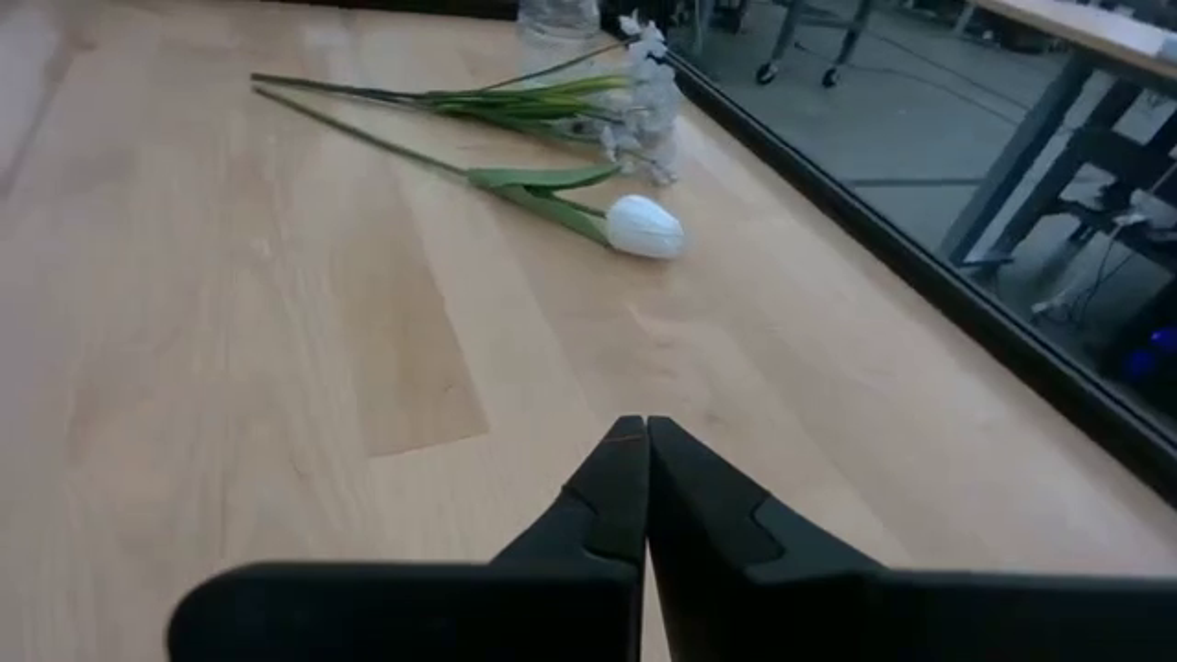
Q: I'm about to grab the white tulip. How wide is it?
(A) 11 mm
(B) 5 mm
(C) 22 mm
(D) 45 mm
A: D
